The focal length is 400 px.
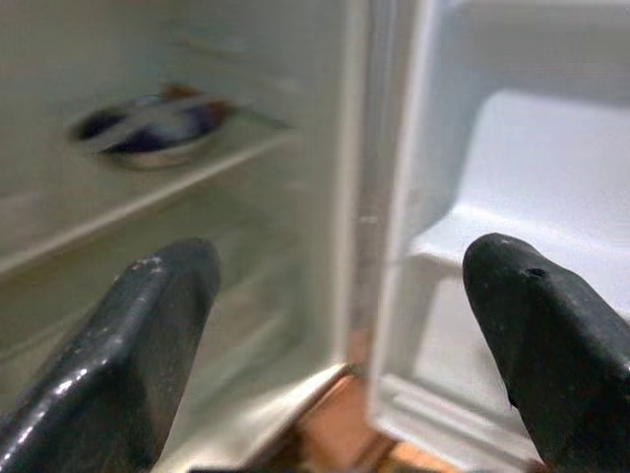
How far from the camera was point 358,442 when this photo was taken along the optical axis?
0.632 m

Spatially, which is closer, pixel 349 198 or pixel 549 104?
pixel 549 104

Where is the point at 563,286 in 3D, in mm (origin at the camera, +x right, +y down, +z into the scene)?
(43, 9, 69)

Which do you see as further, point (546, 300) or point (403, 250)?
point (403, 250)

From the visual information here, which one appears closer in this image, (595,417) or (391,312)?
(595,417)

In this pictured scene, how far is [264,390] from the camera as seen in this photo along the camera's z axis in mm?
633

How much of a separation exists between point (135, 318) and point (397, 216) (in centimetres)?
44.8

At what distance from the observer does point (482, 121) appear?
40.2 centimetres

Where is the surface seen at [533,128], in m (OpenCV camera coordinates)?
(0.204, -0.102, 0.377)

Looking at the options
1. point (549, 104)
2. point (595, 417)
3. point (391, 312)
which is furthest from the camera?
point (391, 312)

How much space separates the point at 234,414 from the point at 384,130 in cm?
46.2

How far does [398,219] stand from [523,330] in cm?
42.3

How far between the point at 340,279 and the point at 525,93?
14.04 inches

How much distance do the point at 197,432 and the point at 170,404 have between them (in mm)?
564

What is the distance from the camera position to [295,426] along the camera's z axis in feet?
2.076

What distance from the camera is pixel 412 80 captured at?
1.305 feet

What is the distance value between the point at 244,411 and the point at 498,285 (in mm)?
598

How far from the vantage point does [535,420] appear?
7.4 cm

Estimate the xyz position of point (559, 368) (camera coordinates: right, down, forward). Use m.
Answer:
(0.041, 0.022, 0.067)

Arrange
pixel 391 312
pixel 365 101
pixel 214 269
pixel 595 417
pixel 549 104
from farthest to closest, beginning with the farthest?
pixel 391 312
pixel 365 101
pixel 549 104
pixel 214 269
pixel 595 417

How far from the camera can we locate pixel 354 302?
0.615m

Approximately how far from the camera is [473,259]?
0.097 m

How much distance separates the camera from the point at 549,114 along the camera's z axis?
1.194ft
